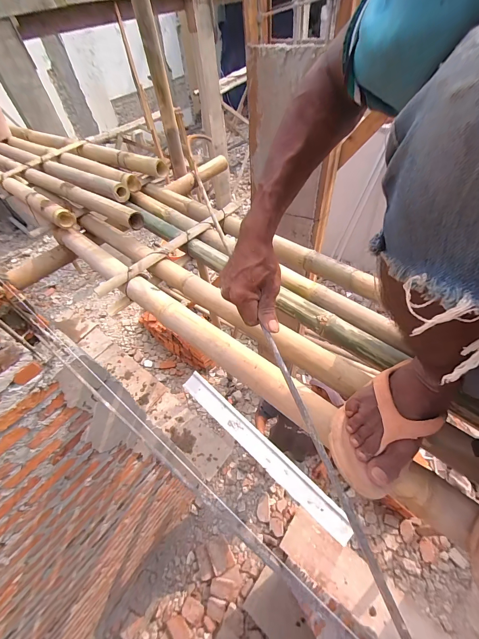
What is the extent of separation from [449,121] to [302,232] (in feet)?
3.543

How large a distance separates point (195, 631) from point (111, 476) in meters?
1.402

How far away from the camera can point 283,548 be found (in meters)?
1.777

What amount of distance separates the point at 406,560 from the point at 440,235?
252.0 cm

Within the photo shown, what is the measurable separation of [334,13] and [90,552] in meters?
2.056

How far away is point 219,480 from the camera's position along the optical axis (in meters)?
2.059

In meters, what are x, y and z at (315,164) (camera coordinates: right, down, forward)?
(0.099, -0.201, 0.350)

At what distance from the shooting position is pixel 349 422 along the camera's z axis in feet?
1.297

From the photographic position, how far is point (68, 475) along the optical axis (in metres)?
0.849

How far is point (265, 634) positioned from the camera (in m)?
1.587

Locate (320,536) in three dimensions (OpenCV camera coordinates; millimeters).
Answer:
(562, 1508, 1882)

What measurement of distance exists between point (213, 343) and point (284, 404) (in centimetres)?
17.0

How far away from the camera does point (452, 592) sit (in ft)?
5.524

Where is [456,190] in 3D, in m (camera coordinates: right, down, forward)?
(0.090, -0.054, 0.113)

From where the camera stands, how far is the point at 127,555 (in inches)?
58.26

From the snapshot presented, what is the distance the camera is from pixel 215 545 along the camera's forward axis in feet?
6.070

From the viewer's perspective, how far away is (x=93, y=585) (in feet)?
4.333

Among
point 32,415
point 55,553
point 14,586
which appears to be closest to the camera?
point 32,415

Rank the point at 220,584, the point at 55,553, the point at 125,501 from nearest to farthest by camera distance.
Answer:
the point at 55,553 < the point at 125,501 < the point at 220,584

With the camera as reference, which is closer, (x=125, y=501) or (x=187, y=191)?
(x=187, y=191)

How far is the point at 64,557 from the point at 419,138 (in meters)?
1.528

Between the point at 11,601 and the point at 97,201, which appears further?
the point at 11,601

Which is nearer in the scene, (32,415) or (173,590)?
(32,415)
